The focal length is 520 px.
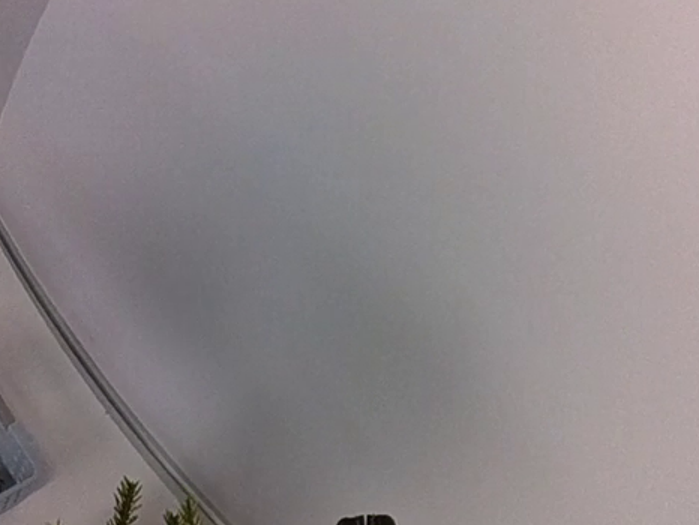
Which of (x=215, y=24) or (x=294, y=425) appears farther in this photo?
(x=294, y=425)

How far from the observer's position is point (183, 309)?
1.933ft

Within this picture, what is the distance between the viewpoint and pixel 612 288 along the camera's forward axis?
1.298 feet

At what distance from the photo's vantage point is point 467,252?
443 millimetres

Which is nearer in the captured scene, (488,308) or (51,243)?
(488,308)

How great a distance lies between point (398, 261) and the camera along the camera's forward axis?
1.547 ft

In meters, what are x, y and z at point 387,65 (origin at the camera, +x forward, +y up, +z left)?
(0.440, 0.177, -0.033)

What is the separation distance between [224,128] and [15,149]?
1.415ft

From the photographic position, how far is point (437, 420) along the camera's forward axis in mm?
485

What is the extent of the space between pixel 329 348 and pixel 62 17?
59.5 cm

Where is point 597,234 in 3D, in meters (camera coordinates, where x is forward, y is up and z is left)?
(0.394, 0.024, -0.206)

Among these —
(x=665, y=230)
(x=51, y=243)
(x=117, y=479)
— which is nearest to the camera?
(x=665, y=230)

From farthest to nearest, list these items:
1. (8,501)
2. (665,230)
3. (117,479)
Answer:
(117,479) → (8,501) → (665,230)

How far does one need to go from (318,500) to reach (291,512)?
0.164 ft

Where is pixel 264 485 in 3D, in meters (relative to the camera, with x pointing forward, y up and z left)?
(0.594, -0.275, 0.107)

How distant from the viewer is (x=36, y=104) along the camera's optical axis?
25.59 inches

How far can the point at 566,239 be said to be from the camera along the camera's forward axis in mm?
406

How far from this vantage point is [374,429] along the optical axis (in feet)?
1.692

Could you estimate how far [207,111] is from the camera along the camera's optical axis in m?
0.528

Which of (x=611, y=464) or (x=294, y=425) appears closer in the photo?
(x=611, y=464)

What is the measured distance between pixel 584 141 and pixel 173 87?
17.07 inches

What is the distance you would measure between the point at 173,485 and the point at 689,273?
25.28 inches

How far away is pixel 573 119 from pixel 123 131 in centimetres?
50.4
